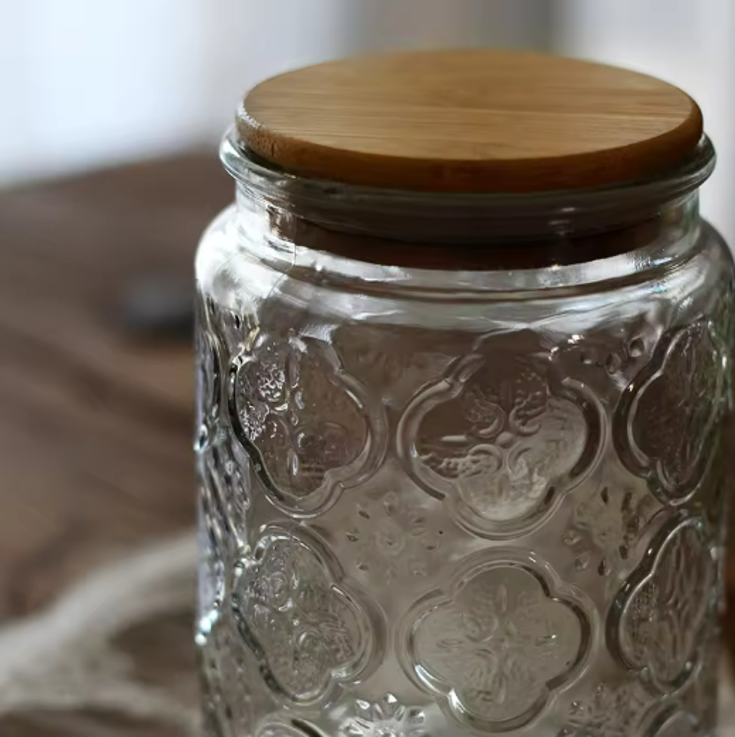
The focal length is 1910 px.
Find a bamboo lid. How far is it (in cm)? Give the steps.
Location: (472, 123)
Edge pixels: (238, 119), (701, 128)
Span in the image = sqrt((701 - 238)**2 + (128 - 119)**2) = 463 px
True span ~ 9.7 cm
Depth = focal length * true span / span in the image = 1910 * 9.7 / 463 = 40.0 cm
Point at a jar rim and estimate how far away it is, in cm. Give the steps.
Location: (458, 202)
Edge pixels: (228, 173), (700, 186)
Span in the image = sqrt((700 - 228)**2 + (186 - 173)**2) = 472 px
True span ~ 9.5 cm
Depth = focal length * true span / span in the image = 1910 * 9.5 / 472 = 38.4 cm
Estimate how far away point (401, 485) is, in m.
0.425
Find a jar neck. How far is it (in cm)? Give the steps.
Location: (465, 224)
Edge pixels: (240, 224), (698, 228)
Span in the image = sqrt((698 - 240)**2 + (228 - 224)**2) = 458 px
True span ~ 9.4 cm
Depth = focal length * true span / span in the image = 1910 * 9.4 / 458 = 39.2 cm
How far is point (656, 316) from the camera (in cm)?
41.9
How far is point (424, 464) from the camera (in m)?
0.421
